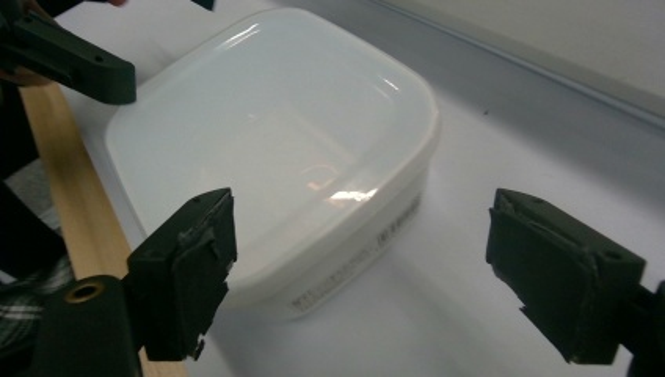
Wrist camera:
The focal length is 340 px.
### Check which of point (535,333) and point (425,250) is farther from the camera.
point (425,250)

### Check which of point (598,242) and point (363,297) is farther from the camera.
point (363,297)

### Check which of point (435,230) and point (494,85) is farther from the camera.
point (494,85)

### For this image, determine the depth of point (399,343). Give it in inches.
5.7 in

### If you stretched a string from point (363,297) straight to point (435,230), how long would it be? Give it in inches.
1.9 in

